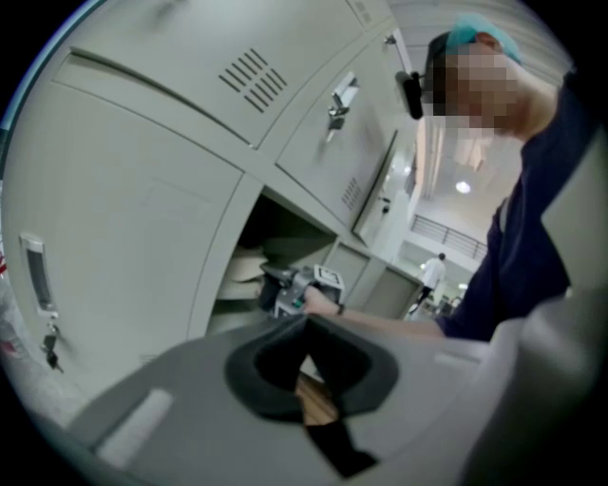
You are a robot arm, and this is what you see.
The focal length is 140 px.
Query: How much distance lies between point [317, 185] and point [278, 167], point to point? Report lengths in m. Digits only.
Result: 0.084
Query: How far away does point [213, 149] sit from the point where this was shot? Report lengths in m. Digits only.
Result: 0.115
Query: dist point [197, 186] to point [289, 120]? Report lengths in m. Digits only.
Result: 0.140
